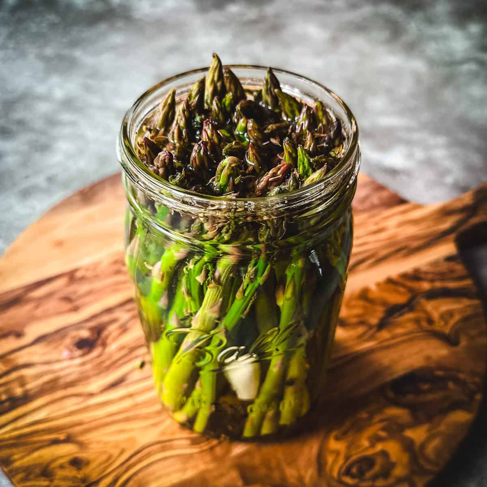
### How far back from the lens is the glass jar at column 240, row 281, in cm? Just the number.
38.6

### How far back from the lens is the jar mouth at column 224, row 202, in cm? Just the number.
36.1

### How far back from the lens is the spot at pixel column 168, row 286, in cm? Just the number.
40.3

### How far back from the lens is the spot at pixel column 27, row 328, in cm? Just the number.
51.1

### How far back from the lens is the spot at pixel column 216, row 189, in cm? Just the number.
37.6

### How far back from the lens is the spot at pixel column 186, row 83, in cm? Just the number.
44.2

